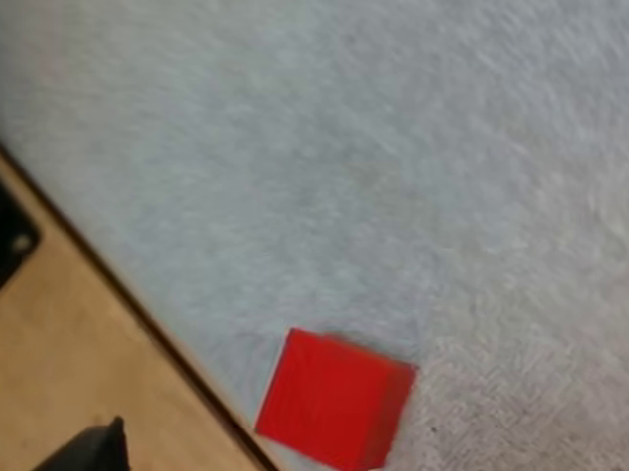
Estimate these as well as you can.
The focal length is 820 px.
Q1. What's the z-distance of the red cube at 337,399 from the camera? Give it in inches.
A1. 11.3 inches

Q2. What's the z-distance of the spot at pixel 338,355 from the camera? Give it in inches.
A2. 11.4 inches

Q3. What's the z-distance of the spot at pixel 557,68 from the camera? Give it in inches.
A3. 12.5 inches

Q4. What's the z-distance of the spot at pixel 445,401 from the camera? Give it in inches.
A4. 12.1 inches

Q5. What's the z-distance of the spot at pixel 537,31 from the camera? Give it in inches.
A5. 12.8 inches

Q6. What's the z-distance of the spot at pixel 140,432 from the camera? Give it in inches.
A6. 14.2 inches

